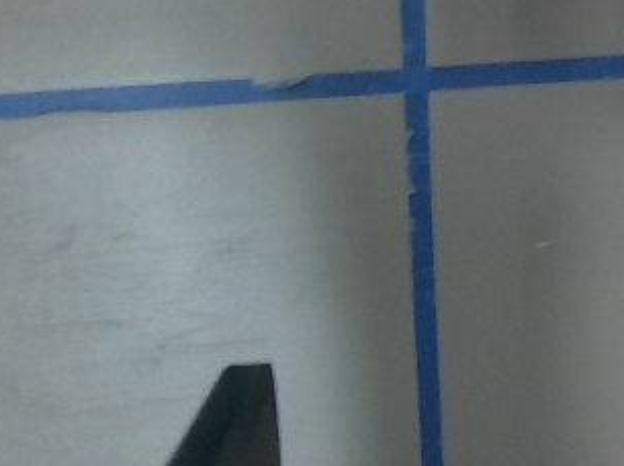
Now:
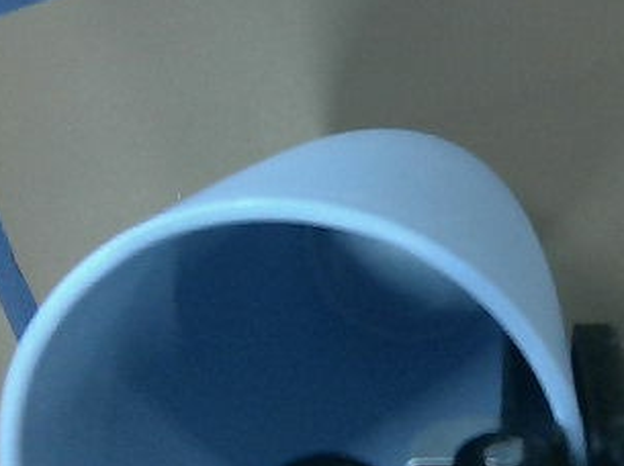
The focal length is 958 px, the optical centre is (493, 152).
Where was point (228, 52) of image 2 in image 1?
out of view
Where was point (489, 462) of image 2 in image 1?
on the gripper
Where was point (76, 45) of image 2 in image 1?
out of view
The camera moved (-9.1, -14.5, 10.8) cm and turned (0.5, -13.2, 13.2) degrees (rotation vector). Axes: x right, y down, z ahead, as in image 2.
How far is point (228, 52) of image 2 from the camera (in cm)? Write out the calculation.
Match in image 1: out of view, so can't triangulate
Estimated depth ~ 25.1 cm
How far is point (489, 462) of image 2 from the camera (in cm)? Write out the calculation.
Match in image 1: it moves with the camera, so can't triangulate
Estimated depth ~ 11.4 cm
